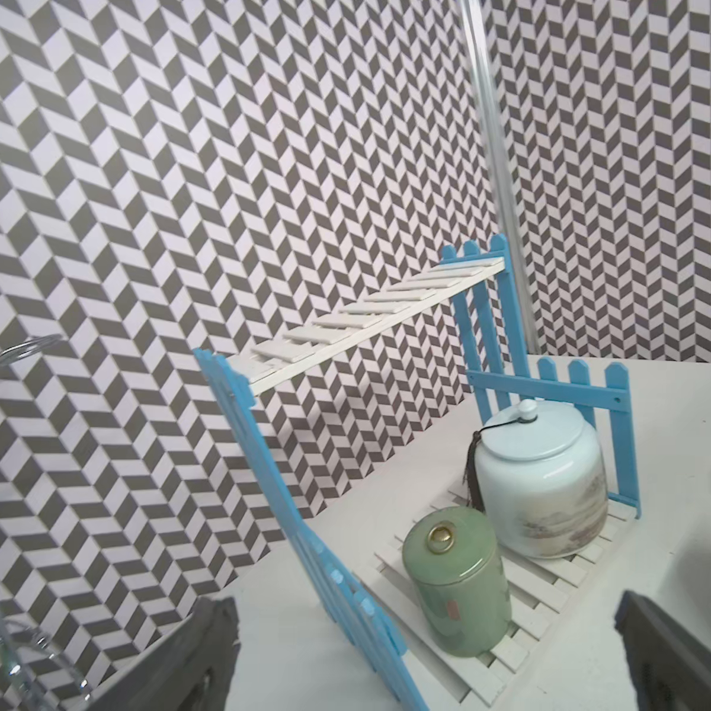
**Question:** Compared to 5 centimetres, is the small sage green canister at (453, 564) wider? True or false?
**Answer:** true

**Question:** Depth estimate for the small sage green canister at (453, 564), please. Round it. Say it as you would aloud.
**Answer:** thirty-two centimetres

